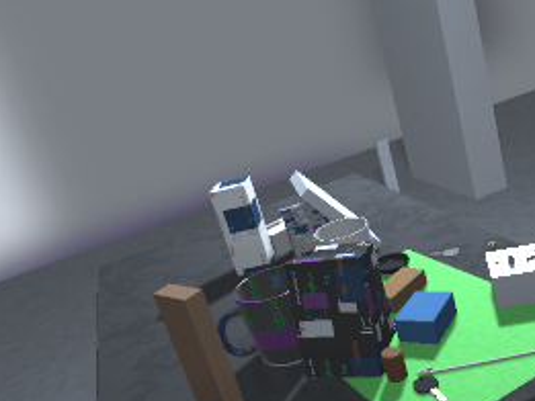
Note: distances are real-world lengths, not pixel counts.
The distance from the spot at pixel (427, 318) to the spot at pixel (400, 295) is 10 centimeters.
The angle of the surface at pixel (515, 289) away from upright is 0 degrees.
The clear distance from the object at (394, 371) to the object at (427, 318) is 5 centimeters.
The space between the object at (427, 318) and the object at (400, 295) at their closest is 3 centimeters.
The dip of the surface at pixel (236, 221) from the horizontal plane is 90 degrees.
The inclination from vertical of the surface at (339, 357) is 13 degrees.
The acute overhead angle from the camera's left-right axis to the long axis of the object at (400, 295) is 44 degrees.
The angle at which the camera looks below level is 16 degrees.
